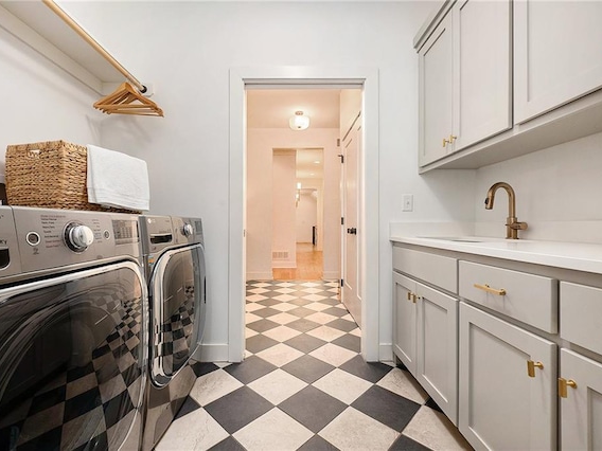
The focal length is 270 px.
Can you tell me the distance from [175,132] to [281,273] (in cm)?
345

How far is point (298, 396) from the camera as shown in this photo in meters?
1.42

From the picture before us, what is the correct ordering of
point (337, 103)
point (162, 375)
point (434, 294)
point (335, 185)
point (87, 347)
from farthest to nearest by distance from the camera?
point (335, 185) > point (337, 103) > point (434, 294) > point (162, 375) > point (87, 347)

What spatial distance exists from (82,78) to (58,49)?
20cm

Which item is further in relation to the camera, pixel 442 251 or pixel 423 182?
pixel 423 182

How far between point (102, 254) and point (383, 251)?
5.17ft

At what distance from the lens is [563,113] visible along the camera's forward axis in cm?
97

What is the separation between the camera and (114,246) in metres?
0.77

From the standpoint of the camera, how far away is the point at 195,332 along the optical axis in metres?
1.44

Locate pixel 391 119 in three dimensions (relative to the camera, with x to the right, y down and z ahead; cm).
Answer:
(61, -72, 185)

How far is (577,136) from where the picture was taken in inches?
46.7

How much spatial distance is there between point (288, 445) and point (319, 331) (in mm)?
1181

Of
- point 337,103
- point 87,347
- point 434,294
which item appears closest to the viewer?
point 87,347

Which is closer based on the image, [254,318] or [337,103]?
[254,318]

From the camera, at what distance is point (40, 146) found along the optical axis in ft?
3.44

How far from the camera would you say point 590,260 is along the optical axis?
0.65 m

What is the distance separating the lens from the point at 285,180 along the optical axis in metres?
5.33

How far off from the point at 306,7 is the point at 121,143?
1.57 m

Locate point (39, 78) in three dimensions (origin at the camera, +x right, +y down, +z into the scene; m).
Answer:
(-1.35, -0.76, 1.32)

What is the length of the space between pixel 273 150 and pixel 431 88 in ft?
11.6

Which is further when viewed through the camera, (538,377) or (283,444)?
(283,444)

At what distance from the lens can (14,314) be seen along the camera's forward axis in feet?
1.59

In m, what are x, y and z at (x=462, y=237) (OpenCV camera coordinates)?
(1.03, 0.08, 1.75)
